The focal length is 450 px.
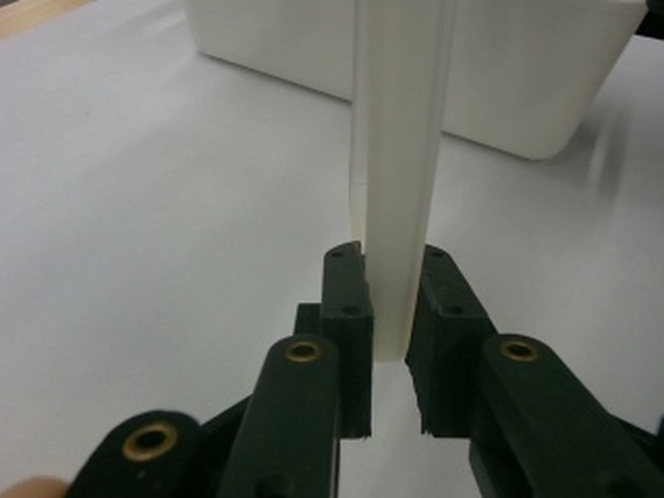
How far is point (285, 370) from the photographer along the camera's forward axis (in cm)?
6.8

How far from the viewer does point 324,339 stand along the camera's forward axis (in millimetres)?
76

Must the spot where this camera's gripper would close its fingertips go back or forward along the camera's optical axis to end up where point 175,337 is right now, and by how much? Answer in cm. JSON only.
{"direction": "forward", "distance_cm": 7.8}

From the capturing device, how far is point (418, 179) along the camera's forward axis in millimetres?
71

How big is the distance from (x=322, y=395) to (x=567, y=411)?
1.27 inches

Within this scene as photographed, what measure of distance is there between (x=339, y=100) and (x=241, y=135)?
7.4 centimetres

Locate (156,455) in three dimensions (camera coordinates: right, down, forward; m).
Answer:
(-0.022, 0.026, 0.056)

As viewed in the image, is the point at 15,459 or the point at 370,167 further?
the point at 15,459

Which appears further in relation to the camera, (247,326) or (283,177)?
(283,177)

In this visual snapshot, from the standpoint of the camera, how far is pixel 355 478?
15.8 centimetres

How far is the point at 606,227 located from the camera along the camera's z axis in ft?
0.783

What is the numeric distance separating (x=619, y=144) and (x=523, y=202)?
0.330ft

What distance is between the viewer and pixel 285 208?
0.240 metres

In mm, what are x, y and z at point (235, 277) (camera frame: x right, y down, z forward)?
(-45, 13, 211)

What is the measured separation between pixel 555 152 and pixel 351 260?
0.210 metres

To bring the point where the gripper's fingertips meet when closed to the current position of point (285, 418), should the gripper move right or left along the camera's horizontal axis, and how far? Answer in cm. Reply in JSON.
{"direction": "left", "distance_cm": 1.9}

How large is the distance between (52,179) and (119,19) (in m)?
0.192

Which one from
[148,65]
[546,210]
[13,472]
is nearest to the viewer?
[13,472]

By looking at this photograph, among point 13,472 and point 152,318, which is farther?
point 152,318

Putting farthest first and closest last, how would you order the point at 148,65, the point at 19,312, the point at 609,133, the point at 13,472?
the point at 148,65, the point at 609,133, the point at 19,312, the point at 13,472

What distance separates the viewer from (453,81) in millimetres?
247

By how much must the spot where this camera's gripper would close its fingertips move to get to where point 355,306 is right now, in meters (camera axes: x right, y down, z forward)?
(-0.009, 0.003, -0.033)

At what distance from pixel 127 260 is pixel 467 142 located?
206 millimetres

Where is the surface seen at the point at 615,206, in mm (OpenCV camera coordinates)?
(161, -24, 249)

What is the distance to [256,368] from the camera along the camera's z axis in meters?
0.183

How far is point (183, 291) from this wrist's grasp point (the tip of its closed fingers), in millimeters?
123

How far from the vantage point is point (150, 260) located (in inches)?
8.50
